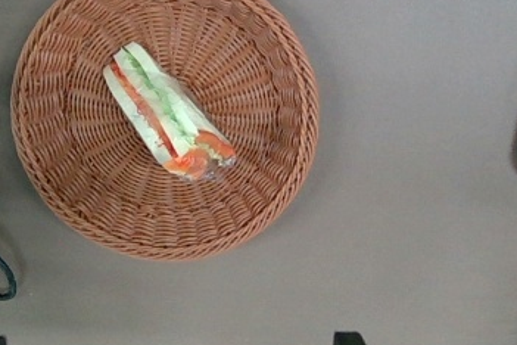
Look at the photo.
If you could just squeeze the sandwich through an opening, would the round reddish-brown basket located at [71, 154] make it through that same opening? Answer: no
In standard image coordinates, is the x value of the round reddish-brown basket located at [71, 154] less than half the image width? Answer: yes
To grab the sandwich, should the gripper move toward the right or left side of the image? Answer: left
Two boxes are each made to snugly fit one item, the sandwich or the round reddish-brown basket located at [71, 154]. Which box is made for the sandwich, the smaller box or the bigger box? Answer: the smaller box
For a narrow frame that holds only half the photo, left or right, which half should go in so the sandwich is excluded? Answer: right
